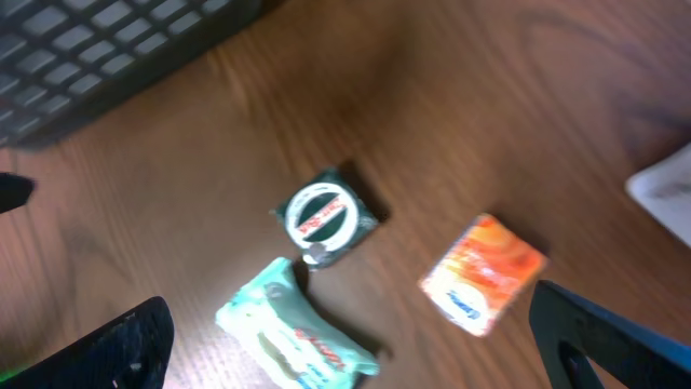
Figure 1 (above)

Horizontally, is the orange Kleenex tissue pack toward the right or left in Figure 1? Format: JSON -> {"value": "right"}
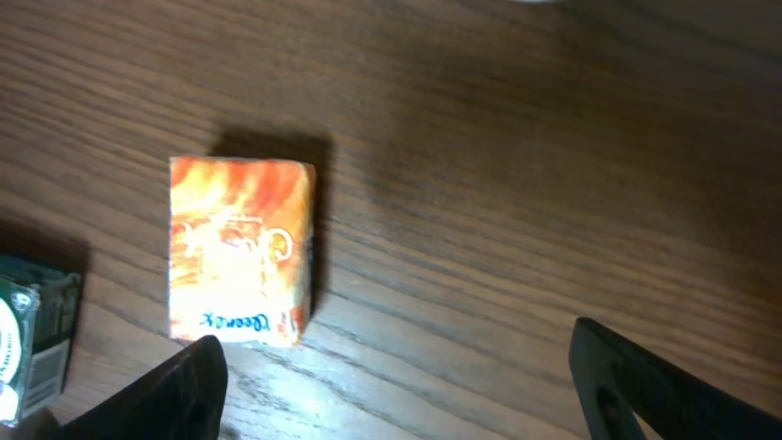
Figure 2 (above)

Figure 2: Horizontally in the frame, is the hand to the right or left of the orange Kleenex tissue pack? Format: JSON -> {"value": "right"}
